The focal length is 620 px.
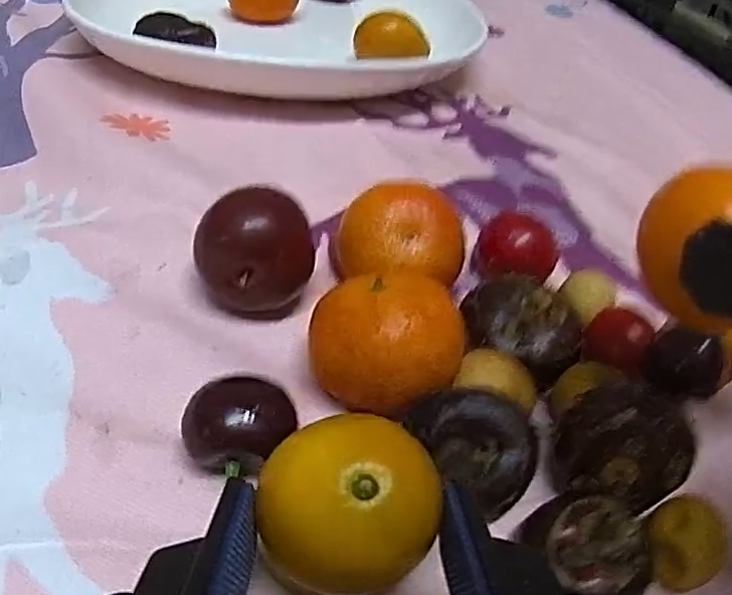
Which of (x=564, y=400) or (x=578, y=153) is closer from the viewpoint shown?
(x=564, y=400)

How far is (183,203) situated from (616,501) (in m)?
0.180

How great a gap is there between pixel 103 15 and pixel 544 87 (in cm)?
27.9

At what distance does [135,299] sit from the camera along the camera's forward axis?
190 mm

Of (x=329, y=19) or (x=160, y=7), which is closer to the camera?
(x=160, y=7)

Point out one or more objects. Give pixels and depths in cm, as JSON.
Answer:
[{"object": "yellow orange", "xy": [349, 501], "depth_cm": 10.2}, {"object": "dark plum", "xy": [238, 419], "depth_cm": 14.4}]

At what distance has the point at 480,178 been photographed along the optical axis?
11.01 inches

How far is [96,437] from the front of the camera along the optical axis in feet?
0.503

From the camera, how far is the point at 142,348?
0.583 feet

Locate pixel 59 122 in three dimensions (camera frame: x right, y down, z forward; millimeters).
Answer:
(-139, -83, 252)

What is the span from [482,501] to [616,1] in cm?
127.5

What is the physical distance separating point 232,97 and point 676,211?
23.4cm

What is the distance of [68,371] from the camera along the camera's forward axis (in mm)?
167

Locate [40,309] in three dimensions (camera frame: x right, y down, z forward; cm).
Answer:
(-10.4, 0.2, 17.9)

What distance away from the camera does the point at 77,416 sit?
6.16 inches

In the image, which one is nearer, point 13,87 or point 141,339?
point 141,339

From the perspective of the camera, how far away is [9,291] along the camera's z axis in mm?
182

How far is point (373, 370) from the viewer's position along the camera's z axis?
0.159m
